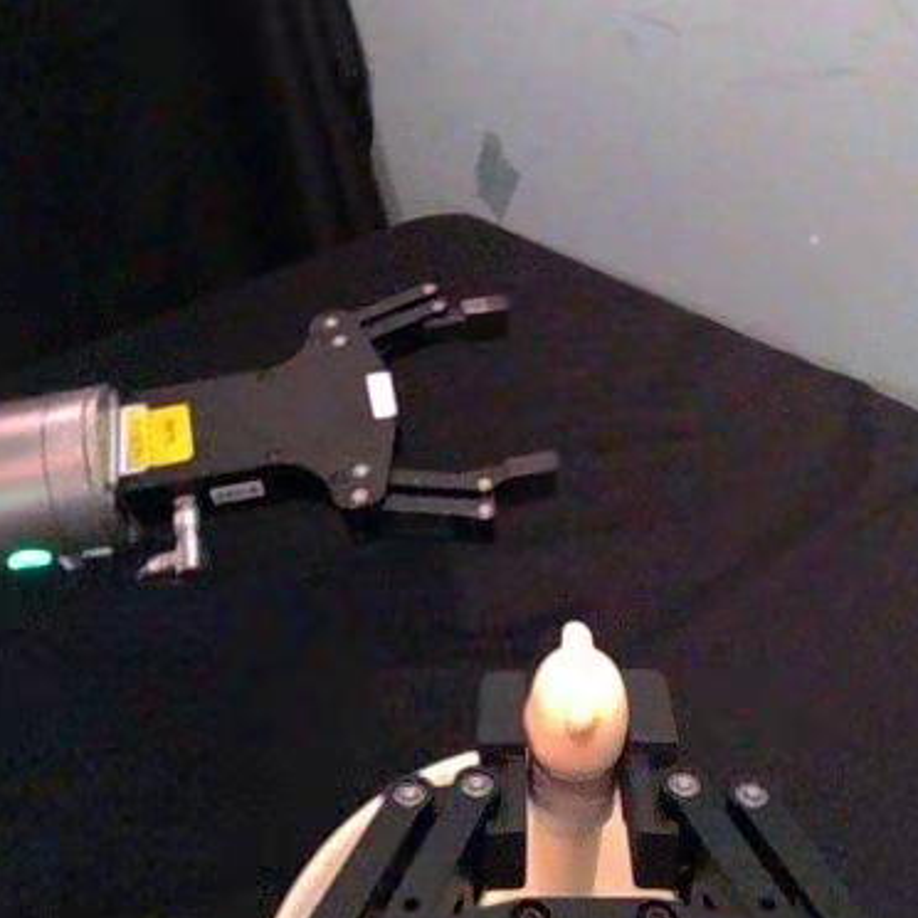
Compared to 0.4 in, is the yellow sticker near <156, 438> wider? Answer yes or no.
Yes.
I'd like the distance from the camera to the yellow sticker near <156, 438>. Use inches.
I'd say 13.2 in.
